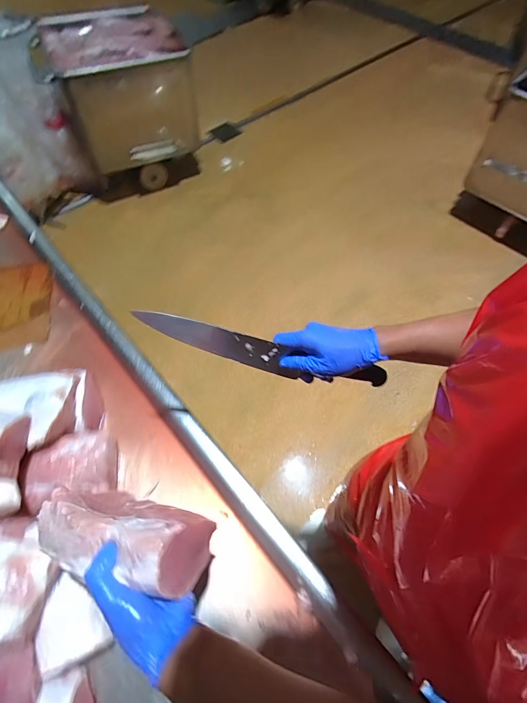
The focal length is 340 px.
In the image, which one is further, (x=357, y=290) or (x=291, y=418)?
(x=357, y=290)

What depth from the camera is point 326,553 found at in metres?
1.248

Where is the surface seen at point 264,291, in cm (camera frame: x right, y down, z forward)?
(0.5, -33.6, 192.7)

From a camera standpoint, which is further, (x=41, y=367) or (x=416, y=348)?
(x=41, y=367)

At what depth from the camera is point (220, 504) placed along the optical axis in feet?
1.848

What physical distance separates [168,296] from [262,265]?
0.568 m

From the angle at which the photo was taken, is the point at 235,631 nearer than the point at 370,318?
Yes

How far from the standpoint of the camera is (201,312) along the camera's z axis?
6.450 feet

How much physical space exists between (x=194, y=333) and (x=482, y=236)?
229.1 centimetres

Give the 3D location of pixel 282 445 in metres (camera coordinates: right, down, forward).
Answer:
(0.078, 0.394, 1.448)

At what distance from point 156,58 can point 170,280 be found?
3.890ft

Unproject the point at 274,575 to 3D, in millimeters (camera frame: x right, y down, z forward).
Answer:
(17, 335, 517)

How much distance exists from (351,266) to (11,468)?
67.02 inches

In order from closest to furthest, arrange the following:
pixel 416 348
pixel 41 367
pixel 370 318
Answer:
pixel 416 348 → pixel 41 367 → pixel 370 318

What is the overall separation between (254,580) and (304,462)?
3.053ft

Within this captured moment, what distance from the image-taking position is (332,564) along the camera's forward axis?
1.235 metres

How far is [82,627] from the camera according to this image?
45.8cm

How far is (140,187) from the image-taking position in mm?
2418

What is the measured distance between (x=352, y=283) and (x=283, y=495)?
111.5cm

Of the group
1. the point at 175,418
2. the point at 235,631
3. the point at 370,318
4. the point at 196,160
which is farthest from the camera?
the point at 196,160

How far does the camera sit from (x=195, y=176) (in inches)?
95.70

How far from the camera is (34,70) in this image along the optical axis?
1.924 m

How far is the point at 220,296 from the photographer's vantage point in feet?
6.569
